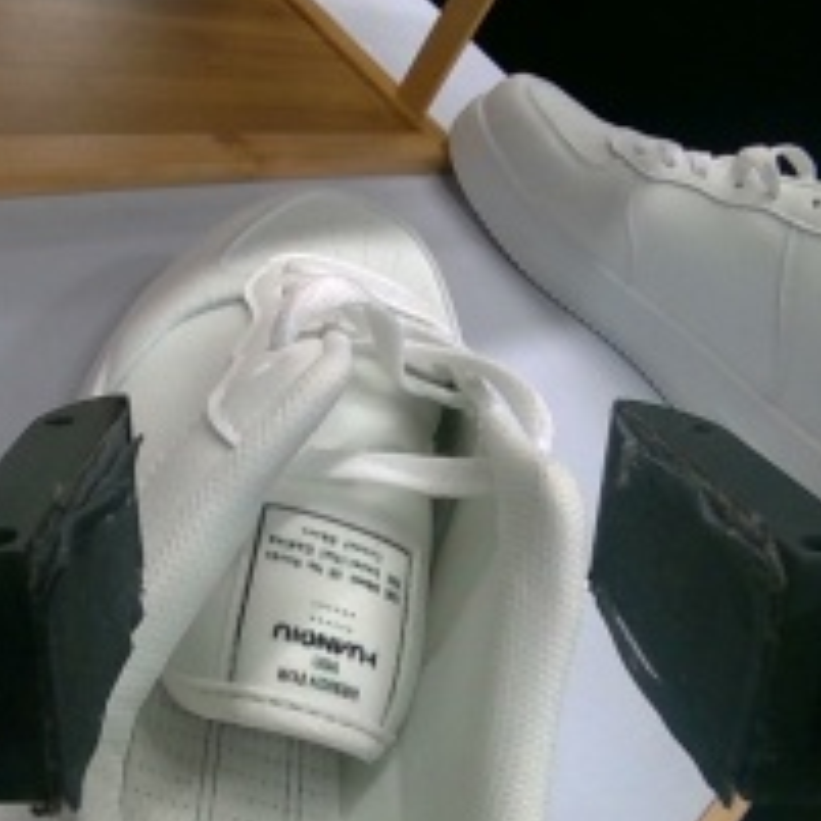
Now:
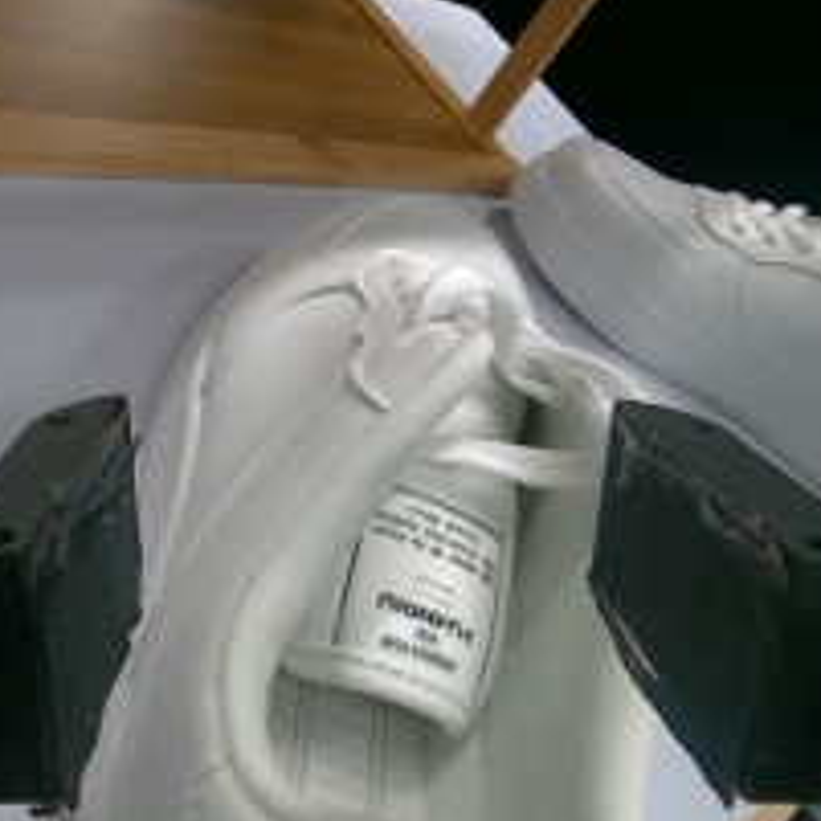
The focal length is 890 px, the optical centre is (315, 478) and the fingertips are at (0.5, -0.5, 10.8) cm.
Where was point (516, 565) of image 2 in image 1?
[430, 579]
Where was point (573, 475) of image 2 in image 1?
[474, 482]
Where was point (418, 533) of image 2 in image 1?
[315, 555]
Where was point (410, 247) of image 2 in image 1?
[313, 246]
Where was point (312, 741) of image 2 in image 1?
[220, 779]
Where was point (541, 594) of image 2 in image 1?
[452, 608]
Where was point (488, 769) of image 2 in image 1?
[405, 794]
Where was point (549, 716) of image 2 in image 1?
[455, 742]
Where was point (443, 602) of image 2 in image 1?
[343, 627]
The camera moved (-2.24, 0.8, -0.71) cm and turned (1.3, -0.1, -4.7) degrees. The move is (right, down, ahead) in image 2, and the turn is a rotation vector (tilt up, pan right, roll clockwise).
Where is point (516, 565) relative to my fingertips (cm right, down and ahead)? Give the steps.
In image 1: (430, 579)
Lens distortion: small
With the camera's turn undone = (430, 579) rotated by (-1.3, 0.1, 4.7) degrees = (422, 609)
Disparity in x = 422 - 516 = -94 px
Pixels from centre = 422 - 315 = 107 px
Depth = (focal length * move right - pixels from centre * move ahead) / disparity = (890 * (-2.24) - 107 * (-0.71)) / (-94) = (-1993.6 - (-75.97)) / (-94) = -1917.63 / (-94) = 20.4 cm
Right of the camera = (x - centre x) * depth / focal length = (516 - 315) * 20.4 / 890 = 4.6 cm
Down from the camera = (y - centre y) * depth / focal length = (565 - 478) * 20.4 / 890 = 2.0 cm
Offset = (right, down, depth) - fingertips = (4.6, 2.0, 20.4) - (0.5, -0.5, 10.8) = (4.1, 2.5, 9.6) cm
Is that point where the fingertips would close? no
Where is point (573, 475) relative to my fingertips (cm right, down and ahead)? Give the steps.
In image 1: (474, 482)
Lens distortion: small
With the camera's turn undone = (474, 482) rotated by (-1.3, 0.1, 4.7) degrees = (474, 515)
Disparity in x = 474 - 573 = -99 px
Pixels from centre = 474 - 315 = 159 px
Depth = (focal length * move right - pixels from centre * move ahead) / disparity = (890 * (-2.24) - 159 * (-0.71)) / (-99) = (-1993.6 - (-112.89)) / (-99) = -1880.71 / (-99) = 19.0 cm
Right of the camera = (x - centre x) * depth / focal length = (573 - 315) * 19.0 / 890 = 5.5 cm
Down from the camera = (y - centre y) * depth / focal length = (475 - 478) * 19.0 / 890 = -0.1 cm
Offset = (right, down, depth) - fingertips = (5.5, -0.1, 19.0) - (0.5, -0.5, 10.8) = (5.0, 0.4, 8.2) cm
Is that point where the fingertips would close? no
